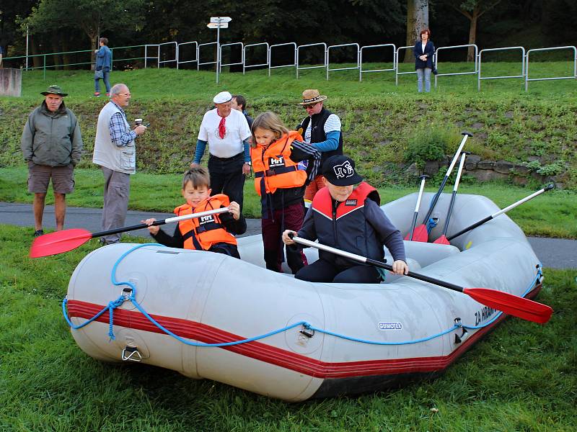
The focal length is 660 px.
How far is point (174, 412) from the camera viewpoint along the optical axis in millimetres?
4000

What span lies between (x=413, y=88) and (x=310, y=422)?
44.6ft

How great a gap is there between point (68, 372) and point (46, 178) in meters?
4.06

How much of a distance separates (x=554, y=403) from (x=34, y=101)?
18.9 m

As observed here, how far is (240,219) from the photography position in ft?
16.7

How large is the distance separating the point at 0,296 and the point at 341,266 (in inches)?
117

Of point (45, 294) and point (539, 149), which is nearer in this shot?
point (45, 294)

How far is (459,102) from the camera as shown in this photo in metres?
14.0

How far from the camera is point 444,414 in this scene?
3.86 m

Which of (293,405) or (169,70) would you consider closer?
(293,405)

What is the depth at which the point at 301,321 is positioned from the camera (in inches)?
149

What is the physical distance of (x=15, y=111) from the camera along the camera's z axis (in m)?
19.2

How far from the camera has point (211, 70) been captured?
2738 centimetres

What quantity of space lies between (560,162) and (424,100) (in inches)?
142

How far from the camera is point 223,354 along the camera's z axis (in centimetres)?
374

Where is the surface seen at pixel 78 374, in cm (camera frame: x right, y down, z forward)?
(-137, 103, 432)

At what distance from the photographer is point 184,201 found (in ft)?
35.3

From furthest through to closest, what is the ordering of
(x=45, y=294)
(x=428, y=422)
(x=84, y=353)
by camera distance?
1. (x=45, y=294)
2. (x=84, y=353)
3. (x=428, y=422)

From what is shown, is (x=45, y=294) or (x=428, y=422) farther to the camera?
(x=45, y=294)

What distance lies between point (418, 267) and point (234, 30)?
893 inches

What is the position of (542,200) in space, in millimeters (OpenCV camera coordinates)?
(3885, -237, 10141)

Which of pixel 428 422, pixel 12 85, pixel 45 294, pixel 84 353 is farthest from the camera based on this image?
pixel 12 85

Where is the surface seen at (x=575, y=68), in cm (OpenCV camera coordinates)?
(665, -341, 1535)
